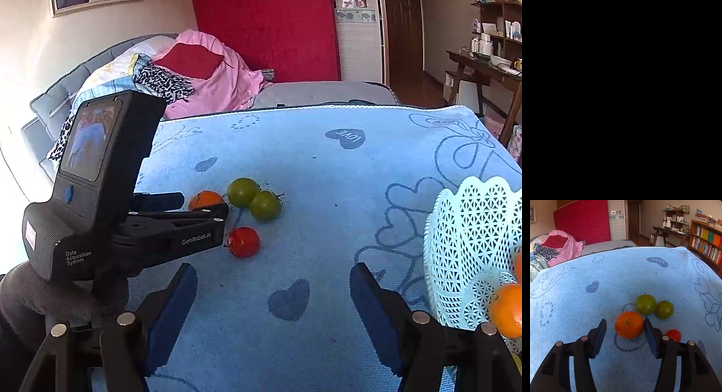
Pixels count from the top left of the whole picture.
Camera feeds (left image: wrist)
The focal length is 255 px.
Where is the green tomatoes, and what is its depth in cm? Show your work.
Pixel: (243, 192)
Endpoints: (233, 205), (250, 178)
Size in pixels = √((250 - 233)² + (205 - 178)²) = 32 px
Actual size ≈ 3.3 cm
Depth = focal length · actual size / size in pixels = 255 · 3.3 / 32 = 26.3 cm
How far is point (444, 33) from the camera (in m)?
2.616
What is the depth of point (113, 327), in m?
0.064
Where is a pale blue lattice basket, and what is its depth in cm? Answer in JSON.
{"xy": [481, 220], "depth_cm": 16.3}
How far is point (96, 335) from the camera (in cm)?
6.3
